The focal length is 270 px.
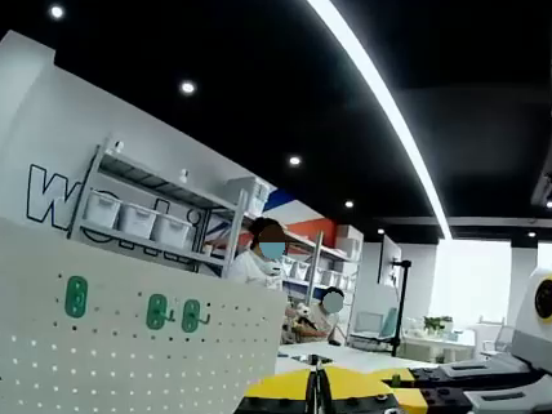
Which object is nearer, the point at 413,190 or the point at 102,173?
the point at 102,173

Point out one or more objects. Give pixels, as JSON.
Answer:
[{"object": "plate", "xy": [48, 377]}]

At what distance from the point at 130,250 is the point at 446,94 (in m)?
3.38

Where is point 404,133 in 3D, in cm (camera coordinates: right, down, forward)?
(109.6, -67.6, 214.9)

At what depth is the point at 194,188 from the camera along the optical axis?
2464 mm

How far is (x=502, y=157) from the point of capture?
97.81 inches

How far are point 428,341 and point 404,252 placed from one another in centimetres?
348.0

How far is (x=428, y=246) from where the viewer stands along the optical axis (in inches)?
211.07

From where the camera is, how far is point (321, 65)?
223.8 centimetres

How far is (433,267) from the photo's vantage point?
199.93 inches

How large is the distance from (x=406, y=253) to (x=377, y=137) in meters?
3.67

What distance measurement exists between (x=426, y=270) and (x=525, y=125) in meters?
4.09

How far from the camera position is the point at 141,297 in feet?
0.92

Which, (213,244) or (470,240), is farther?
(470,240)

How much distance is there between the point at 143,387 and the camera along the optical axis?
10.10 inches

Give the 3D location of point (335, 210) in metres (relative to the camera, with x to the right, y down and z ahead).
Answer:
(1.140, 0.066, 5.130)

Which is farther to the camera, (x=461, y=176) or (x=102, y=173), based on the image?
(x=461, y=176)

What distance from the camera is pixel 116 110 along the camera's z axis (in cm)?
233.7
